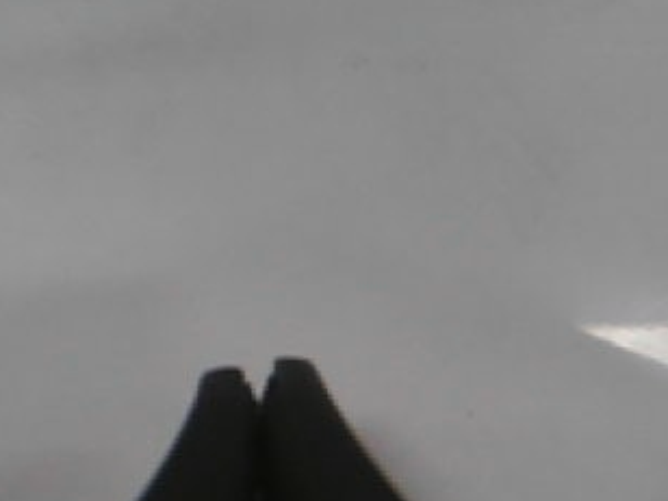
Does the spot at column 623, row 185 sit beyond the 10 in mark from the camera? No.
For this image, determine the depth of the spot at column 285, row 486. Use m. About 0.090 m.
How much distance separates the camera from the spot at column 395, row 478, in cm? About 16.8 cm.
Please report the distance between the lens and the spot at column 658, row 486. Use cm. About 16.3 cm.
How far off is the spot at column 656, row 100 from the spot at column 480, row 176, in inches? About 1.1 in.
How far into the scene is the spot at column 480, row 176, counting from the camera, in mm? About 161 mm.
